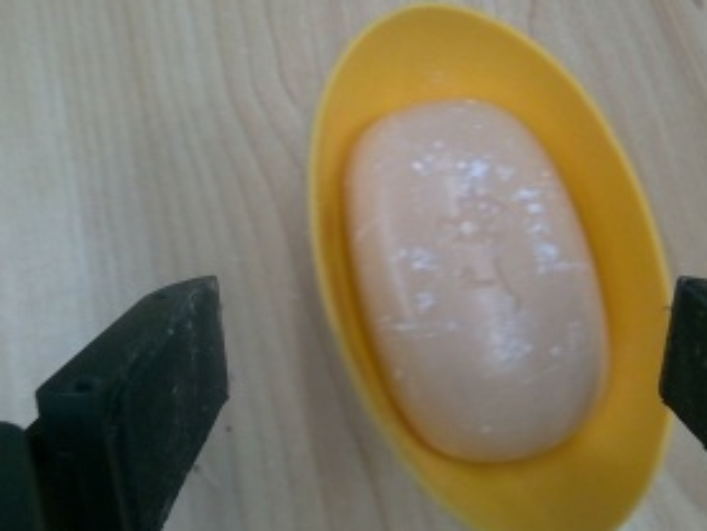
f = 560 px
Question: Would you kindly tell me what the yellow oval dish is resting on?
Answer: A light wood-grain surface

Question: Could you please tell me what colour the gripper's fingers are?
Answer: Black

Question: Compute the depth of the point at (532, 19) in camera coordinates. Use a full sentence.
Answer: The estimated depth of the point at (532, 19) from the camera is 198 mm.

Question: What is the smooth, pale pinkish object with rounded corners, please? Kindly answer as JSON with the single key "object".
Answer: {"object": "bar of soap"}

